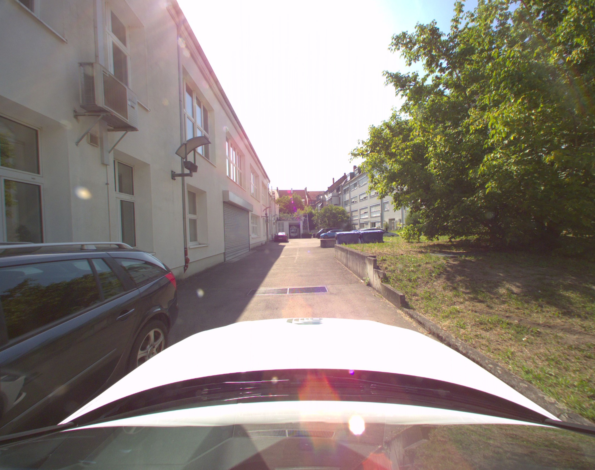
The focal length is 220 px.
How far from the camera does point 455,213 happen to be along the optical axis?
5.74 meters

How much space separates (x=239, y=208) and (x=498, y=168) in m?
13.5

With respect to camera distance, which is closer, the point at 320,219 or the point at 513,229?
the point at 513,229

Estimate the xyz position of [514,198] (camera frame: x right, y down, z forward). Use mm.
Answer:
(4709, -766, 4934)

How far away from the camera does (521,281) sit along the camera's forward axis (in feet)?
13.0

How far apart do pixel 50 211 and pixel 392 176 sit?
7734 mm

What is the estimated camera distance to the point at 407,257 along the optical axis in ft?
20.3

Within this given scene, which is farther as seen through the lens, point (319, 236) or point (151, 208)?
point (319, 236)

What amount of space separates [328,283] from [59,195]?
5974 millimetres

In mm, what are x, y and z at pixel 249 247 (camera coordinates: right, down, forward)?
(-4236, 1129, 17970)

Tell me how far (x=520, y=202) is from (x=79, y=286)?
25.3 ft

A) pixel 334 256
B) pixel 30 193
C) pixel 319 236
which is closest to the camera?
pixel 30 193

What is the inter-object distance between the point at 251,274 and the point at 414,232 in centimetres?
655

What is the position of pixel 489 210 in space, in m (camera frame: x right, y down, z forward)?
(4.63, -0.57, 5.48)

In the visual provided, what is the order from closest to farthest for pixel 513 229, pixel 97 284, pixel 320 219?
pixel 97 284 → pixel 513 229 → pixel 320 219

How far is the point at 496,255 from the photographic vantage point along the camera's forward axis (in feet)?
17.6

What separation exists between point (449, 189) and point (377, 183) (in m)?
2.65

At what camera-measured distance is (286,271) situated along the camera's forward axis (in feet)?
28.5

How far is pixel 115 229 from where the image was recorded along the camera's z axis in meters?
4.56

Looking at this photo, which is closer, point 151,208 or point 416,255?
point 151,208

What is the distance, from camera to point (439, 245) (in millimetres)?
8468

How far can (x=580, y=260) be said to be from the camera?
4.52 meters

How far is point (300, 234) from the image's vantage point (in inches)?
2098
